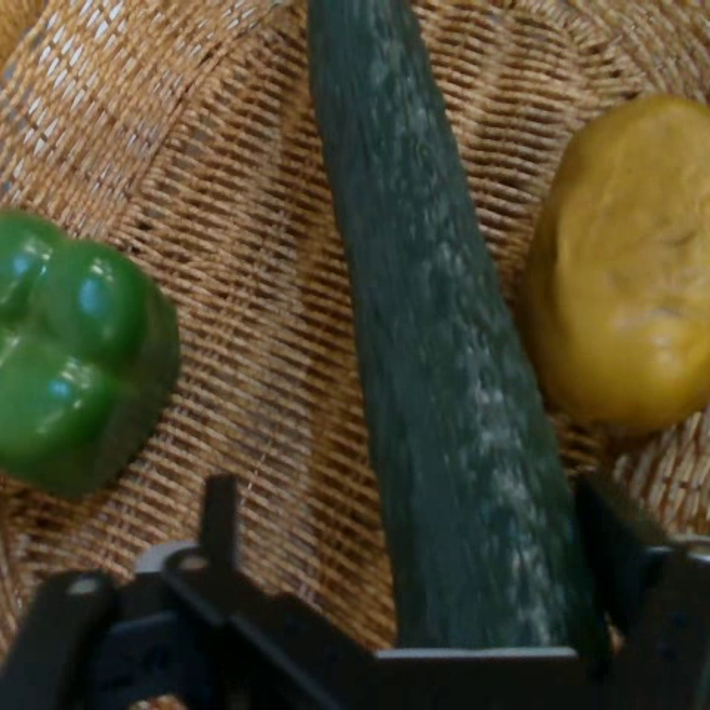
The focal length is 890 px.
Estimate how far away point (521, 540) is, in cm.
16.7
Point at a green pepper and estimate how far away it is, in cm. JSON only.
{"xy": [37, 348], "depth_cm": 21.4}
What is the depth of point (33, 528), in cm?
27.6
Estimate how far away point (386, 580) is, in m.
0.253
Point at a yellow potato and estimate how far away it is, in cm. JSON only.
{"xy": [616, 280], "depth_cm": 21.2}
